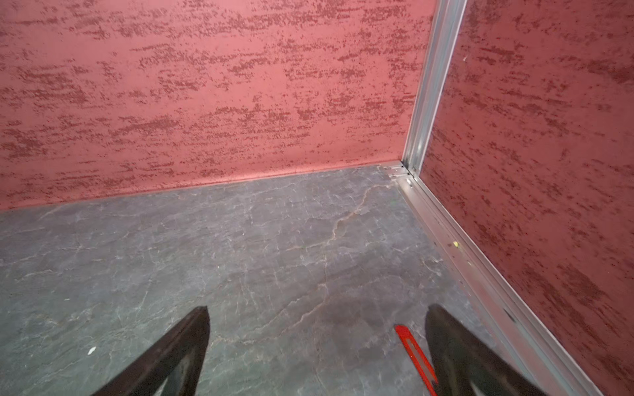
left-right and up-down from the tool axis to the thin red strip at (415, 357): 11 cm to the right, 16 cm down.
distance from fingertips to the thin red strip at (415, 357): 21 cm.
